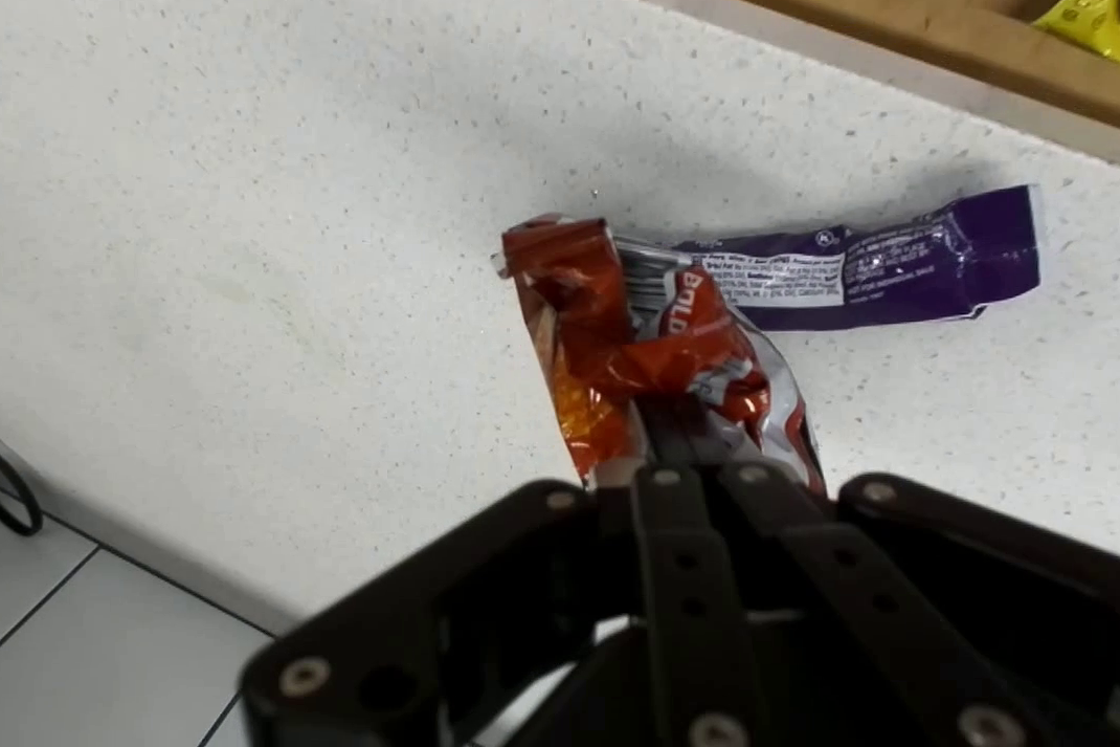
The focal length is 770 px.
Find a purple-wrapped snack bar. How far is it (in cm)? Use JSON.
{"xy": [830, 279], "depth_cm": 26.5}
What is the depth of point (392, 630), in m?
0.093
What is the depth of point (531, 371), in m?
0.371
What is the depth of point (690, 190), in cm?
28.9
